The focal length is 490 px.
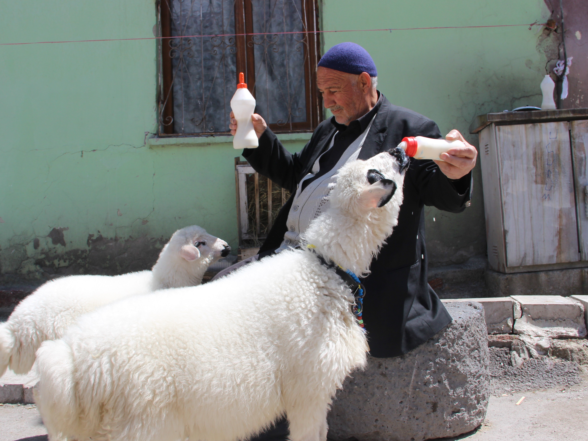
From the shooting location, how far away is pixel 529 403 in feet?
11.5

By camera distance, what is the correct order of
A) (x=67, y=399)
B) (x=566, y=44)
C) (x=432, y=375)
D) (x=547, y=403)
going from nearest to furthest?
1. (x=67, y=399)
2. (x=432, y=375)
3. (x=547, y=403)
4. (x=566, y=44)

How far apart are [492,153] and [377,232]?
11.4 feet

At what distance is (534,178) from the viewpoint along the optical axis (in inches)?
198

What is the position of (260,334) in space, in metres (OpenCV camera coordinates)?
(-0.14, 0.47, 1.99)

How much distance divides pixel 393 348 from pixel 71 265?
4492 millimetres

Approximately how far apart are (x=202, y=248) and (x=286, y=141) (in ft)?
7.75

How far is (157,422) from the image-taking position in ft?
5.95

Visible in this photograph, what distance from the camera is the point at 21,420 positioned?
3.54 meters

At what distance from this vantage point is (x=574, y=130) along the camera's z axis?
5.03 meters

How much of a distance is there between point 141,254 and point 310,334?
4.14m

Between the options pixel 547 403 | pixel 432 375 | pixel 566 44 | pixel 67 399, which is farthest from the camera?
pixel 566 44

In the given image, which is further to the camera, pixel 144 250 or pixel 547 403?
pixel 144 250

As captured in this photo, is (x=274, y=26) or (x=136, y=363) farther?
(x=274, y=26)

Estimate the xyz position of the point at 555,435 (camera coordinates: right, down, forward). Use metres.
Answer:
(1.60, 1.32, 3.01)

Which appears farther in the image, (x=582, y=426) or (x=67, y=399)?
(x=582, y=426)

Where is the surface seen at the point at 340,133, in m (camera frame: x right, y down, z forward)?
(0.26, -0.49, 2.82)

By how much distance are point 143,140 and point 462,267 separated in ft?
13.0

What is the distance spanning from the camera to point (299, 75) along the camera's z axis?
5.99 metres

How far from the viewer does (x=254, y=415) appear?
1.99m

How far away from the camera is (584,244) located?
16.4 ft

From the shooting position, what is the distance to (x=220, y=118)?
601 cm

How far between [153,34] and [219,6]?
876 millimetres
